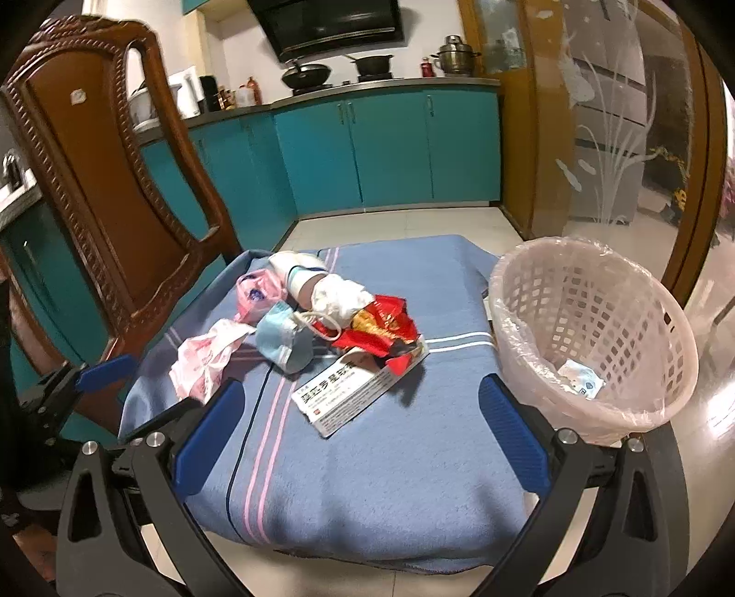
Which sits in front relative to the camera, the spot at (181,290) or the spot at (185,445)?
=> the spot at (185,445)
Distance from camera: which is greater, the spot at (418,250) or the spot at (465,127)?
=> the spot at (465,127)
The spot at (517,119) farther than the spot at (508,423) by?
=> 94.6 cm
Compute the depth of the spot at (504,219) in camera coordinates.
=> 141.0 cm
